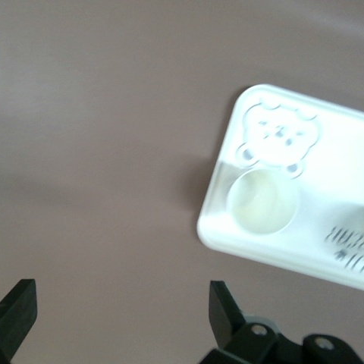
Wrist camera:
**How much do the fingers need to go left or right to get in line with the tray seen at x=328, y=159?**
right: 257 millimetres

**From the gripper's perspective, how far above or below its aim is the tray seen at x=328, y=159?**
up: 76 millimetres

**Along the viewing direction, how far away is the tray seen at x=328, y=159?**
384 millimetres

